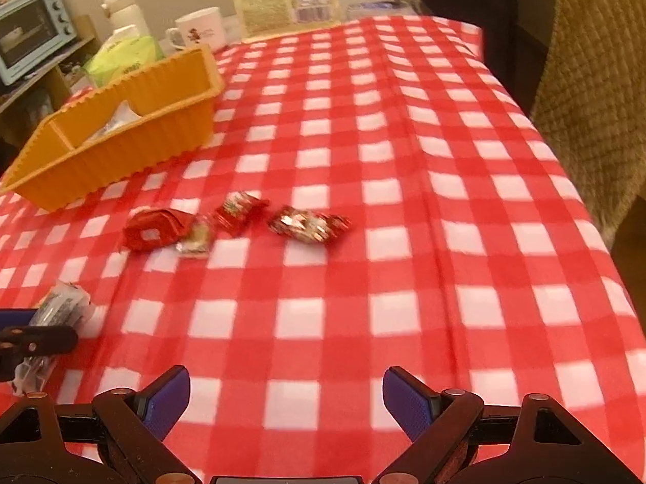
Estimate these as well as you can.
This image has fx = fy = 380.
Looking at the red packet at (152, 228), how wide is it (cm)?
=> Approximately 3.1 centimeters.
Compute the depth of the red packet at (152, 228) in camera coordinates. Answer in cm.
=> Approximately 28.4 centimeters.
